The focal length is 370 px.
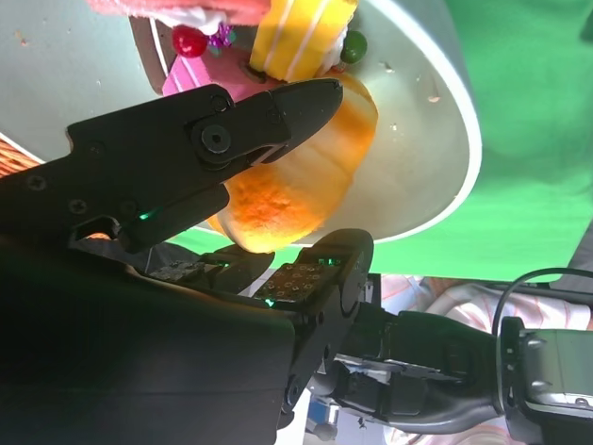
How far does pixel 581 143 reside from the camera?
227 millimetres

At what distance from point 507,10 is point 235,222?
5.85 inches

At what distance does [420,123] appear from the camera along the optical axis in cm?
17.6

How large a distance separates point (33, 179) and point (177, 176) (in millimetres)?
25

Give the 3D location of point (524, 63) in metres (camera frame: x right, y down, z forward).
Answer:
(0.115, -0.080, 0.180)

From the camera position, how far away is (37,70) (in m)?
0.16

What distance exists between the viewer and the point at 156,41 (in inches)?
6.71

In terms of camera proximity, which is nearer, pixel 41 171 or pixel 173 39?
pixel 41 171

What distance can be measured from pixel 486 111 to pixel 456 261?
314mm

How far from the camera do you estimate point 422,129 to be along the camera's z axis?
0.573 ft

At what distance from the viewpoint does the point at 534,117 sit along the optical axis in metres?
0.21

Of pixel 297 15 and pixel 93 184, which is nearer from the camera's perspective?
pixel 93 184

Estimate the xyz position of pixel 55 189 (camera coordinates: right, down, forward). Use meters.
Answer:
(-0.043, -0.006, 0.065)

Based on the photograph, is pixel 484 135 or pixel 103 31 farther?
pixel 484 135

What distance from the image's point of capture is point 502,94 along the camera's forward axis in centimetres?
20.2

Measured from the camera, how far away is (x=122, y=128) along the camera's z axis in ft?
0.24

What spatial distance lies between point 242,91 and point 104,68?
0.246 ft
